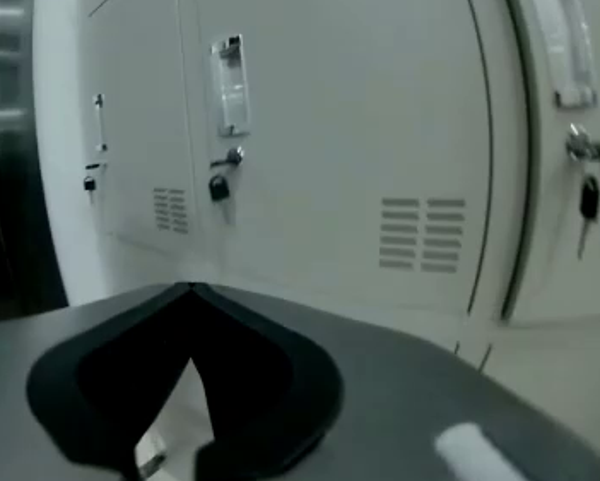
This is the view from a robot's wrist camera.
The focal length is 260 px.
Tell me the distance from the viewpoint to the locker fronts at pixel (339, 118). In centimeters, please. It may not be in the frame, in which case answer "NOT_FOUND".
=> approx. 21.2 centimetres
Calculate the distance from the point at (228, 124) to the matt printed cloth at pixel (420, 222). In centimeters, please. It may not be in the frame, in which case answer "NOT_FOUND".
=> NOT_FOUND
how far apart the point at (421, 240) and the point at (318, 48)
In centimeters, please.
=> approx. 18.4 centimetres
